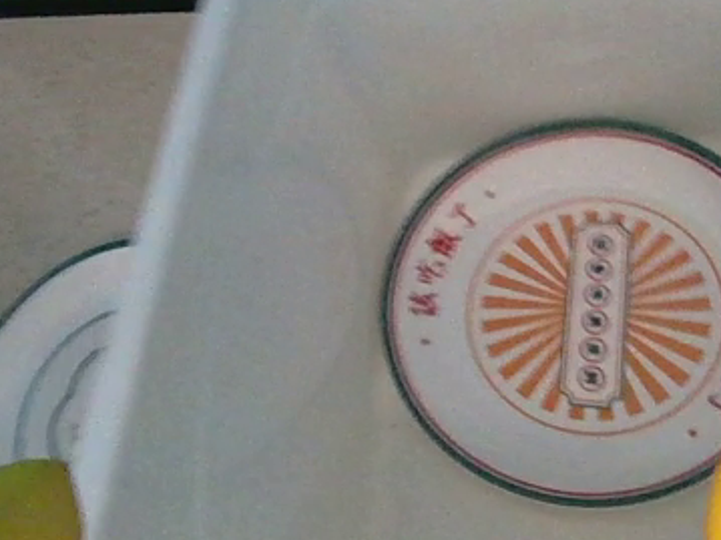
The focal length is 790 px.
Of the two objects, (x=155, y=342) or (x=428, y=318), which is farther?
(x=428, y=318)

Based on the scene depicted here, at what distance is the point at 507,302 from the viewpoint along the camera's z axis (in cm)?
36.0

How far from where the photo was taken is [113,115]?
20.54 inches

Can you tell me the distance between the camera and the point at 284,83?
0.287 metres

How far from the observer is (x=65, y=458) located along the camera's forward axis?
41.6 cm

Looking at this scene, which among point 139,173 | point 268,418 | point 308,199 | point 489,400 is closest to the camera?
point 268,418

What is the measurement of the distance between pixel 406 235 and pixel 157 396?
0.635 ft

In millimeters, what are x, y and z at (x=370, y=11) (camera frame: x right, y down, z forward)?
(4, -109, 324)

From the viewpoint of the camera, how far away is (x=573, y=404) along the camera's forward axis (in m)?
0.333

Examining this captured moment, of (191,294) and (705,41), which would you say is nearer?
(191,294)

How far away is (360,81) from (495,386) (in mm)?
148

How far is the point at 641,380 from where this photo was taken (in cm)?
32.7

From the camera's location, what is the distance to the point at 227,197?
25.2cm

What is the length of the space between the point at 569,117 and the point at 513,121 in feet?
0.090

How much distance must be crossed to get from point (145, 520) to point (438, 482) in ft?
0.551

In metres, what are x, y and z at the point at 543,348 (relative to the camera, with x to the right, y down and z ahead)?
(0.080, 0.034, 0.347)

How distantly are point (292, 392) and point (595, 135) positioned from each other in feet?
0.653

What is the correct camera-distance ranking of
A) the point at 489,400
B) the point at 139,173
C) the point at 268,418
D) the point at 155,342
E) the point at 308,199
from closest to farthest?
1. the point at 155,342
2. the point at 268,418
3. the point at 308,199
4. the point at 489,400
5. the point at 139,173

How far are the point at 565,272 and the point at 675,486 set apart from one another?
10.1 centimetres

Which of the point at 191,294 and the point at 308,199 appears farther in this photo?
the point at 308,199

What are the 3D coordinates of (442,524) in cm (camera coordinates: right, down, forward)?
(3.5, 10.6, 33.7)

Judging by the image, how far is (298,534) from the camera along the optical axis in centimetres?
28.3

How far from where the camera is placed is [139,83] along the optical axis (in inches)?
20.79
